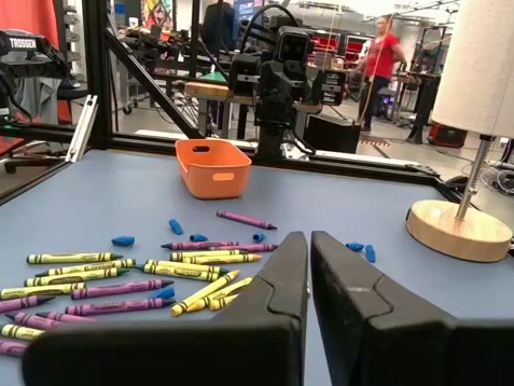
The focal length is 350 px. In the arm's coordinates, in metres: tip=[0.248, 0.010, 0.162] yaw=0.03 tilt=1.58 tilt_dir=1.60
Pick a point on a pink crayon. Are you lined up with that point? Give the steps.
Pink crayon: at (3, 346)
Going straight down, the gripper lands: below the picture
Gap right in the picture ≈ -0.191 m
Gap up in the picture ≈ 0.105 m
Picture right, in the arm's axes = (cos(yaw), sin(yaw)) = (cos(0.03), sin(0.03)) = (1.000, 0.030)
Picture up, in the arm's axes = (-sin(yaw), cos(yaw)) = (-0.030, 1.000)
Move = gap right · picture right + gap up · picture up = -0.191 · (1.000, 0.030) + 0.105 · (-0.030, 1.000) = (-0.194, 0.099) m
Goal = tip + move = (0.248, 0.010) + (-0.194, 0.099) = (0.054, 0.109) m
Distance to move = √((-0.194)² + 0.099²) = 0.218 m
Lined up (within 0.02 m)? 0.218 ≥ 0.02, so no
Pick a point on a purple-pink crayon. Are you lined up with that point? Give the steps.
Purple-pink crayon: at (125, 306)
Going straight down, the gripper lands: below the picture
Gap right in the picture ≈ -0.123 m
Gap up in the picture ≈ 0.161 m
Picture right, in the arm's axes = (cos(yaw), sin(yaw)) = (cos(0.03), sin(0.03)) = (1.000, 0.030)
Picture up, in the arm's axes = (-sin(yaw), cos(yaw)) = (-0.030, 1.000)
Move = gap right · picture right + gap up · picture up = -0.123 · (1.000, 0.030) + 0.161 · (-0.030, 1.000) = (-0.128, 0.157) m
Goal = tip + move = (0.248, 0.010) + (-0.128, 0.157) = (0.120, 0.167) m
Distance to move = √((-0.128)² + 0.157²) = 0.203 m
Lined up (within 0.02 m)? 0.203 ≥ 0.02, so no
